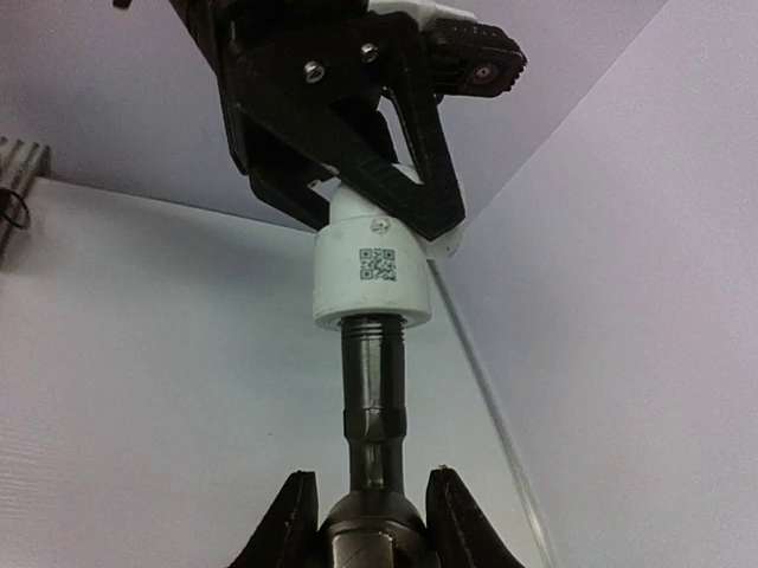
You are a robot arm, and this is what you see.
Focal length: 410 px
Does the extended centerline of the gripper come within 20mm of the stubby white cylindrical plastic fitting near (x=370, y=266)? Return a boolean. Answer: false
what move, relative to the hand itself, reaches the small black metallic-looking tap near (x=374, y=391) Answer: left: 1mm; up: 20mm; forward: 16mm
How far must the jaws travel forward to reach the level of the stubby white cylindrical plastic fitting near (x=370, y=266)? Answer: 39mm
